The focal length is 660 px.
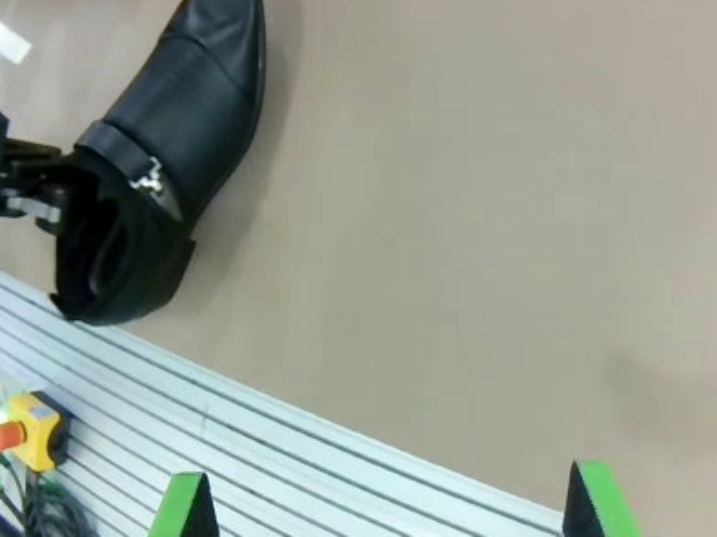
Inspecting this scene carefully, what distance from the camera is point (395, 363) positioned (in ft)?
1.477

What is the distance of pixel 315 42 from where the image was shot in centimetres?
47.0

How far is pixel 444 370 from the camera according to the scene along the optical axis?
17.13 inches

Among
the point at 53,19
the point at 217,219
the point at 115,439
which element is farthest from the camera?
the point at 115,439

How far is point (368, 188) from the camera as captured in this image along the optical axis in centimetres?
45.5

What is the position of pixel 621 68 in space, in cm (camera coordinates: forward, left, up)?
(37.6, -16.2, 12.5)

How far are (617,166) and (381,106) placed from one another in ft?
0.541

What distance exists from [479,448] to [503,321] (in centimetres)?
8.8

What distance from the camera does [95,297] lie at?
0.438 meters

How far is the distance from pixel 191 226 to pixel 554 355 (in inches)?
10.52

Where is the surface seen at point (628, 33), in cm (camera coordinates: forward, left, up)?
(37.3, -16.7, 14.8)

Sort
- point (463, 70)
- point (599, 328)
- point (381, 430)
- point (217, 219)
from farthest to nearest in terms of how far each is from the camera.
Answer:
point (217, 219), point (381, 430), point (463, 70), point (599, 328)

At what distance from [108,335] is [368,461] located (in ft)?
1.188

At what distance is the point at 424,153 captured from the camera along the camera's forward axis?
1.432 ft

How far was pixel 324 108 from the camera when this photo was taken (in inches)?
18.42

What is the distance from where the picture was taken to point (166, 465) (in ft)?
2.397

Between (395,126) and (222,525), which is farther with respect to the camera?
(222,525)

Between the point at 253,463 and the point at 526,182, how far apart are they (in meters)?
0.431

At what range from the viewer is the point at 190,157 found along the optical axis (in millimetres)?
437

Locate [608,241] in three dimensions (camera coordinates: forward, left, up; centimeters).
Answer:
(38.5, -15.3, 1.7)

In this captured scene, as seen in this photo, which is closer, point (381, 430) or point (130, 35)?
point (381, 430)

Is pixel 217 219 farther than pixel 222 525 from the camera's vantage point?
No

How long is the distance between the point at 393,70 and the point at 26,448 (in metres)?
0.664
